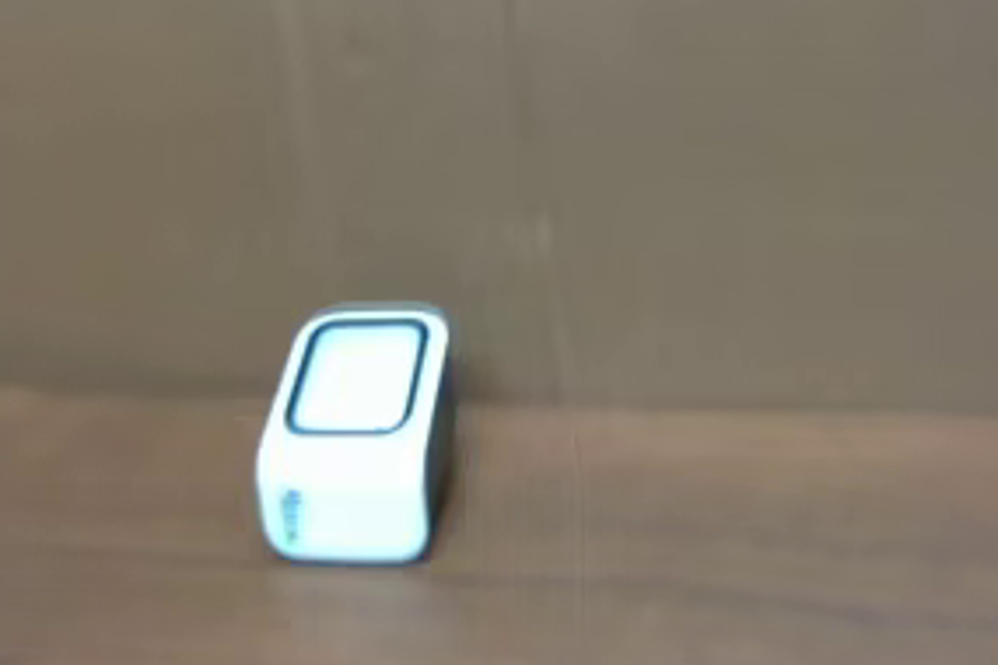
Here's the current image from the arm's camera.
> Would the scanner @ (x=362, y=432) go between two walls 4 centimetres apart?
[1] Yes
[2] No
[2]
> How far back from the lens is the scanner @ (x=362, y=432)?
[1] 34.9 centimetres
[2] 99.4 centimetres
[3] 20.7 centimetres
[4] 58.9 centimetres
[4]
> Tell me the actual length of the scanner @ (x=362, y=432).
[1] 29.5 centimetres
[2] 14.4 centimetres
[2]
